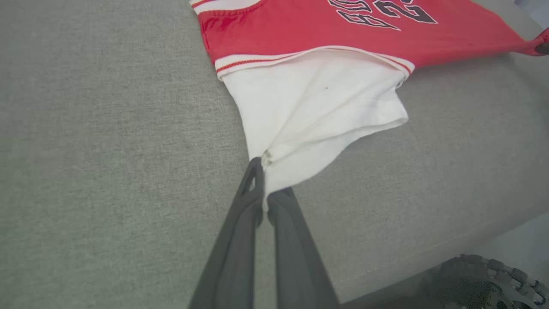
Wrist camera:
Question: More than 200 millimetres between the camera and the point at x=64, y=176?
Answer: no

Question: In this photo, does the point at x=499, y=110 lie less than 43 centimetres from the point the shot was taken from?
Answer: yes

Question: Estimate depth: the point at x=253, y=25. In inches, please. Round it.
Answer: 8 inches

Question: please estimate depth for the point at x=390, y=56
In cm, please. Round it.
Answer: 20 centimetres

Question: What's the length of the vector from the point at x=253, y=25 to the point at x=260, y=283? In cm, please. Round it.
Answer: 22 centimetres

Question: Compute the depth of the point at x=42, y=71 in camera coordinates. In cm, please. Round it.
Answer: 16 centimetres

